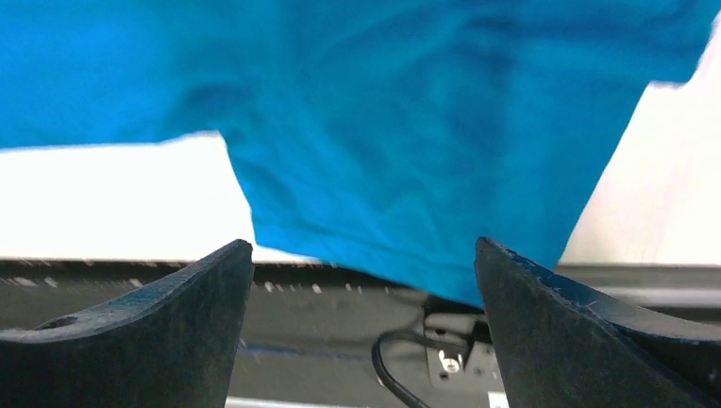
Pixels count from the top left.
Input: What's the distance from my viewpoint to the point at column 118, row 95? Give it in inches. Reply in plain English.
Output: About 8.3 inches.
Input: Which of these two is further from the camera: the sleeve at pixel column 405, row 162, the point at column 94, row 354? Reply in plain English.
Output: That's the sleeve at pixel column 405, row 162.
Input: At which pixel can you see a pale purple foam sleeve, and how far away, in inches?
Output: No pale purple foam sleeve in view, so I can't say.
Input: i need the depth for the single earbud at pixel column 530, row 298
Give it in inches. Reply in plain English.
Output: I don't see any single earbud in this image.
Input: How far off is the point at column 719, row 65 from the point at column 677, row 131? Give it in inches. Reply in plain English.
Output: ~1.1 inches
